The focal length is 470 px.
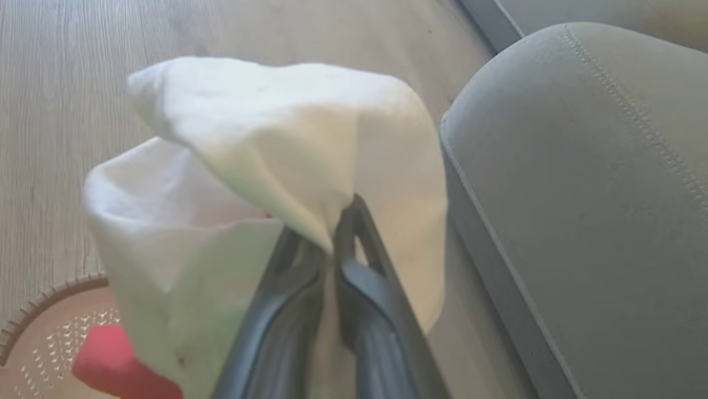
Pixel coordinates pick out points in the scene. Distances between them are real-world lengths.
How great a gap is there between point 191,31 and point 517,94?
52.6 centimetres

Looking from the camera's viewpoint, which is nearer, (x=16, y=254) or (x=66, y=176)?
(x=16, y=254)

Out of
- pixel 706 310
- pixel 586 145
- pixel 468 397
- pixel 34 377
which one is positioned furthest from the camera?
pixel 468 397

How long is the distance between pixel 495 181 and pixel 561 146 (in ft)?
0.33

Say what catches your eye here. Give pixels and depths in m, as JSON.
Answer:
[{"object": "basket", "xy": [22, 355], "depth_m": 0.315}]

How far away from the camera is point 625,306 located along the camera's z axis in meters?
0.49

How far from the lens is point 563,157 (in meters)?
0.53

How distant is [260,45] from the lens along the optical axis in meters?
0.80

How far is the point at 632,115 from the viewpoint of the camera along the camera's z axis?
1.589 ft

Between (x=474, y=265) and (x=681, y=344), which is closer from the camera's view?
(x=681, y=344)

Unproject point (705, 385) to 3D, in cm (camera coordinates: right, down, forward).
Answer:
(31.8, 16.8, 43.5)

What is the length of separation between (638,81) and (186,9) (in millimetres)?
687

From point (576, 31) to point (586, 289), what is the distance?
0.30 metres

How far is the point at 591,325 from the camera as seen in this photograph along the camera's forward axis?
1.712 feet

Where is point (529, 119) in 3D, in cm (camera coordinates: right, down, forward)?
(21.2, -9.8, 56.2)

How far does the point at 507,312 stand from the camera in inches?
24.86

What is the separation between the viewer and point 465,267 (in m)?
0.73

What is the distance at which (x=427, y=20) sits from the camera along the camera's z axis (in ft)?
3.64
